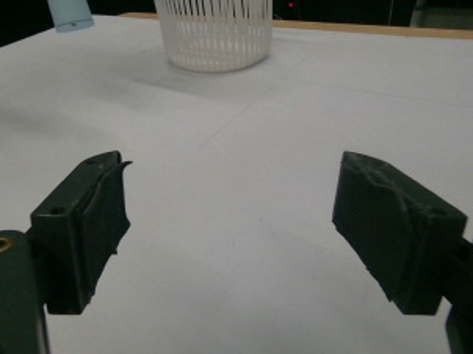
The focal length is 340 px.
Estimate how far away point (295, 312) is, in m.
0.148
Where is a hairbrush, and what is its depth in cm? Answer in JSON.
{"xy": [66, 2], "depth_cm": 24.9}
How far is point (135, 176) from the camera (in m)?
0.239
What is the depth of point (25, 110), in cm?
35.3
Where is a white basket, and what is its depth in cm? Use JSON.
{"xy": [213, 25], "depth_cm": 32.7}
